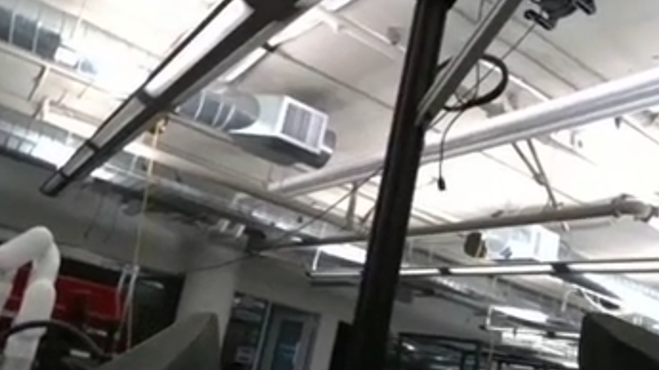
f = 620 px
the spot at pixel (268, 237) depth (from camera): 20.2 ft
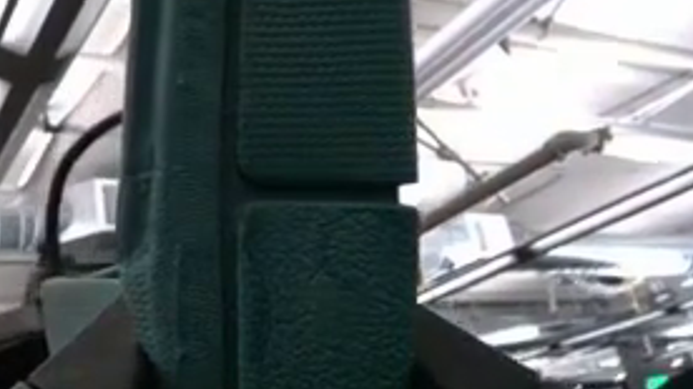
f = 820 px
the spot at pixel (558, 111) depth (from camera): 14.6 ft
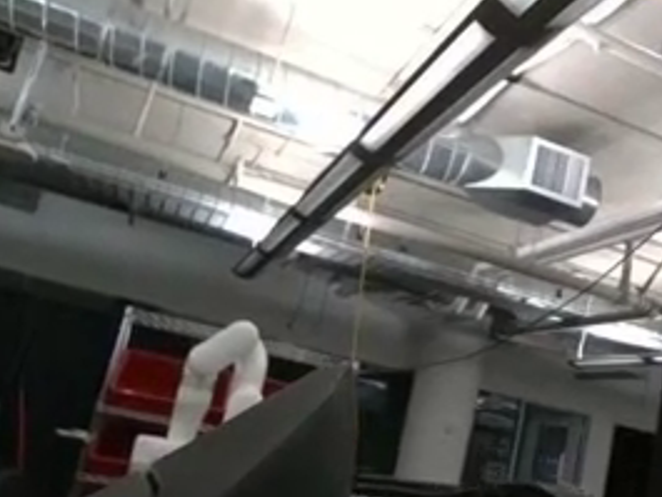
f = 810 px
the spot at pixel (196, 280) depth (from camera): 19.1 ft
